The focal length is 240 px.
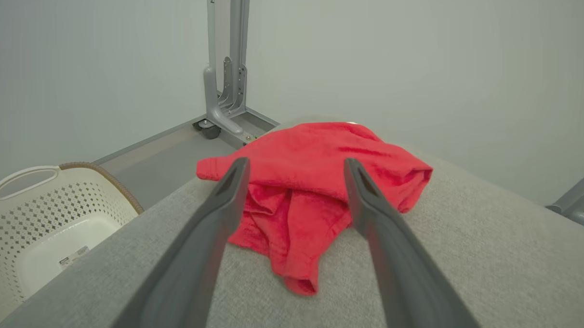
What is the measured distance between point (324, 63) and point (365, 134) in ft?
1.567

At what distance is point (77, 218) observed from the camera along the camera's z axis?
50.5 cm

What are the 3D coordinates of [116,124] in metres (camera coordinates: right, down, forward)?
(-0.457, -0.103, 0.589)

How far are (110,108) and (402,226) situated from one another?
0.701 m

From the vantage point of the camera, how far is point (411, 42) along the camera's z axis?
0.533m

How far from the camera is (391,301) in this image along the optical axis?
6.5 centimetres

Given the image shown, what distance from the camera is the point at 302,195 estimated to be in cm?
19.3

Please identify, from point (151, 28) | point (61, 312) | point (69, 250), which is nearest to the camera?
point (61, 312)

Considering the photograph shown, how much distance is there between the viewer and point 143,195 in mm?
645

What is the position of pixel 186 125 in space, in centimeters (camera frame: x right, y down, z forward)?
(-36.2, -13.2, 78.7)

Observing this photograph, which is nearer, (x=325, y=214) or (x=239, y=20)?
(x=325, y=214)

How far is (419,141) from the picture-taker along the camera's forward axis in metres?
0.634

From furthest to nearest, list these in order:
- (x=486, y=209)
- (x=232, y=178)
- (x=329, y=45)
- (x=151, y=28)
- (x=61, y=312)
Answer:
1. (x=329, y=45)
2. (x=151, y=28)
3. (x=486, y=209)
4. (x=61, y=312)
5. (x=232, y=178)

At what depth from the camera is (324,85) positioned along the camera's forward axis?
70.6 centimetres

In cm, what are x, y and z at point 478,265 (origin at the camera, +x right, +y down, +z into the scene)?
(16.6, 9.1, 20.9)

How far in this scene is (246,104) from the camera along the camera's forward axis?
934 millimetres

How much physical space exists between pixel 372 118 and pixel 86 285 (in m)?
0.675

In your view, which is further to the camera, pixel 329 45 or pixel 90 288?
pixel 329 45

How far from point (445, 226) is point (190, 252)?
0.839 feet

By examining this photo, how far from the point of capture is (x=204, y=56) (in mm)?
690

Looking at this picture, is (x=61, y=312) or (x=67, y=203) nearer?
(x=61, y=312)

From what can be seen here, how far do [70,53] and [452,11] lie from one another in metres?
0.793

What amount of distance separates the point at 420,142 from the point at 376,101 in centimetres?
16.3
